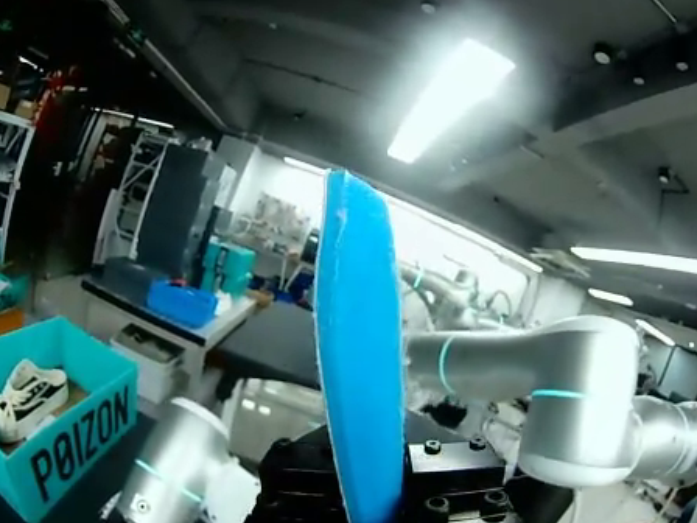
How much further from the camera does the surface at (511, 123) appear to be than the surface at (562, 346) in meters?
2.32 m.

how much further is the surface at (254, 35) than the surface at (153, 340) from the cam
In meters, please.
1.27 m.

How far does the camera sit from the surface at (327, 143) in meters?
4.70 m.

